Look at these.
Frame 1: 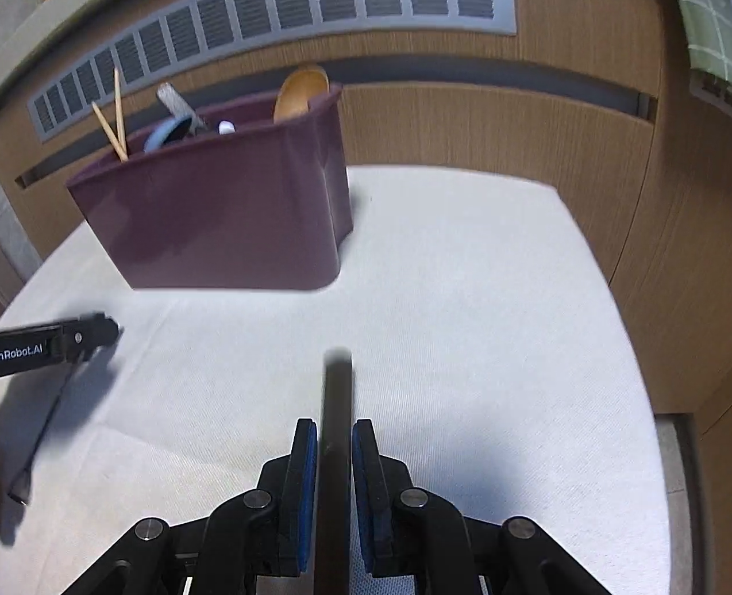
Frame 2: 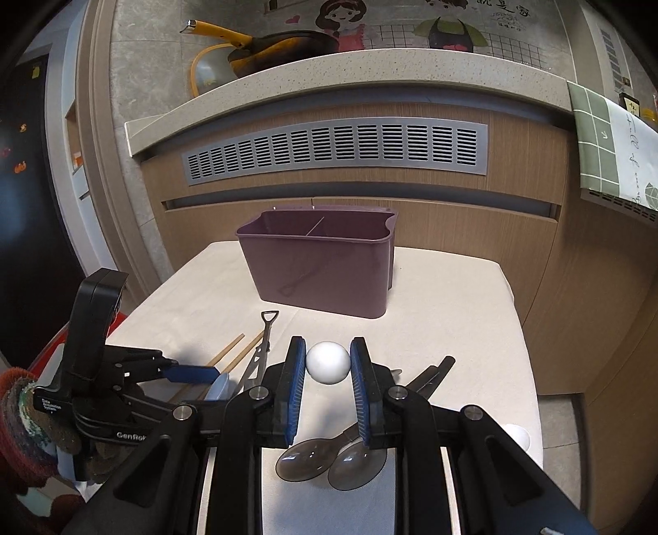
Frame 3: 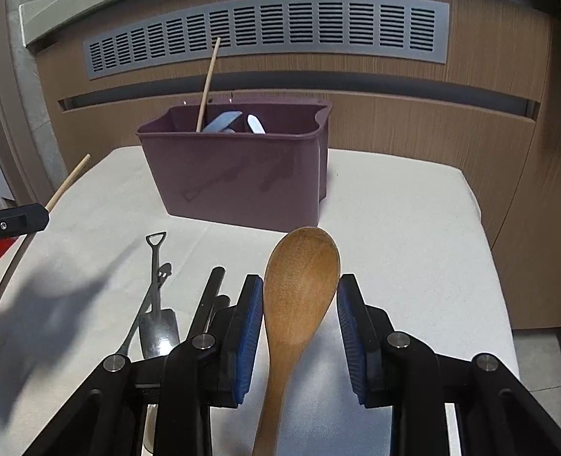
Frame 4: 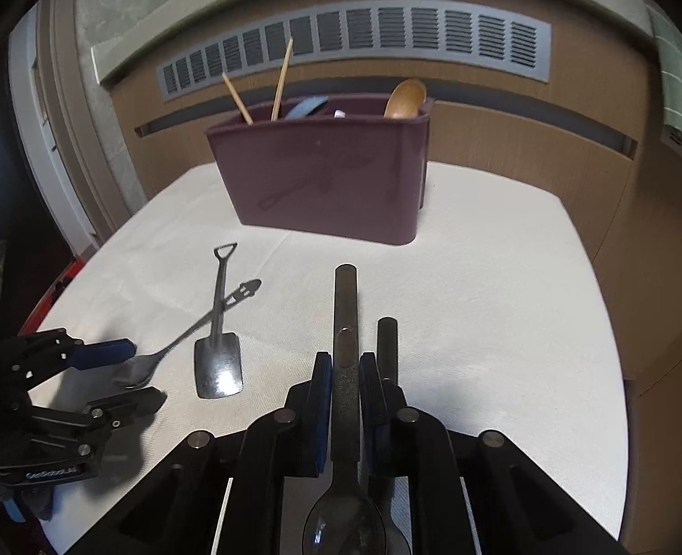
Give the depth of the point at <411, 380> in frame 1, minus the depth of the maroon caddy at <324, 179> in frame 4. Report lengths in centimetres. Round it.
-4 cm
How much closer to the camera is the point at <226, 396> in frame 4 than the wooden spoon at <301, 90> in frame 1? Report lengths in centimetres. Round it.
4 cm
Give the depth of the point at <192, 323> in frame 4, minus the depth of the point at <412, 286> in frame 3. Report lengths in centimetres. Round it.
-4 cm
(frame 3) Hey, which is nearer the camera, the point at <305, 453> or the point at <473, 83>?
the point at <305, 453>
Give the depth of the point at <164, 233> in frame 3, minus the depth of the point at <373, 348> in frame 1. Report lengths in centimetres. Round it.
13 cm
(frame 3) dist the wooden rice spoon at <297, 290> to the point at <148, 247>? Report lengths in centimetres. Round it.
22 cm
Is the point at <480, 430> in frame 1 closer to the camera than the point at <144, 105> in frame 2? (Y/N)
Y
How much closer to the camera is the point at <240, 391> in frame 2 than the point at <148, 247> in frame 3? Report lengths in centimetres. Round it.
7 cm
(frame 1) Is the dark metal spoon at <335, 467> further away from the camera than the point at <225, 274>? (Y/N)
N
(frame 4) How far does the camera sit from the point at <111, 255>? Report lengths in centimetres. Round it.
28 cm
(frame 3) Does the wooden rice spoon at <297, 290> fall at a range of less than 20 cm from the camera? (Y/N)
Y
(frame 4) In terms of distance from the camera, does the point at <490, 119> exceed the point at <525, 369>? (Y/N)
Y
